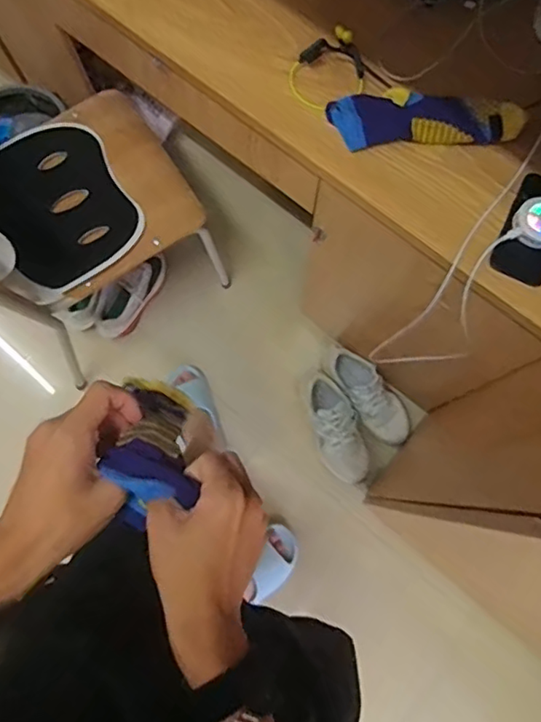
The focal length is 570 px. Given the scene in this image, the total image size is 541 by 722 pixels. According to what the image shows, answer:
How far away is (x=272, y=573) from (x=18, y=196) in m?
0.928

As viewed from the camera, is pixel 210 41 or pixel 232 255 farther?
pixel 232 255

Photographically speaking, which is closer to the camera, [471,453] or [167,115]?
[471,453]

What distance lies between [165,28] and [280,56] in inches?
7.56

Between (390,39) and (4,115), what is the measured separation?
0.893 metres

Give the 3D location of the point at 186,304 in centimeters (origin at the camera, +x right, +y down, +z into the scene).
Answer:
(-22.3, -15.4, 150.7)

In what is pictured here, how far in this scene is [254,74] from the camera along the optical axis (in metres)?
0.801

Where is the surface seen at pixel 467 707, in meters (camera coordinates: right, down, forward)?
(0.453, 0.787, 1.418)

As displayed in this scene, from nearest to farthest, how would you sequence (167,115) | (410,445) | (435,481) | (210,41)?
(210,41) < (435,481) < (410,445) < (167,115)

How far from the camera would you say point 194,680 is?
0.378 metres

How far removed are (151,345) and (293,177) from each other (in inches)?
31.59

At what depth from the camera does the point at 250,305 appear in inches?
59.49

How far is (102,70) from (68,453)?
1259mm

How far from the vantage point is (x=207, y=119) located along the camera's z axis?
896 millimetres

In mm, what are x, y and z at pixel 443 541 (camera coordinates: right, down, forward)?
(428, 440, 1478)

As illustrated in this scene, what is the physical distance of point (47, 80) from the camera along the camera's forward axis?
1.347 m

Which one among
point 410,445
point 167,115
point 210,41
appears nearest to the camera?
point 210,41

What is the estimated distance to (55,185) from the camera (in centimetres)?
106.9

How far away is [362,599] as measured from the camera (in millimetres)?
1599

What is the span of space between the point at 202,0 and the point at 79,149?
0.390 metres

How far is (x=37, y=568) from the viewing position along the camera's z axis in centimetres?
39.2

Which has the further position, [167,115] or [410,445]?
[167,115]

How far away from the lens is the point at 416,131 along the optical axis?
0.727m
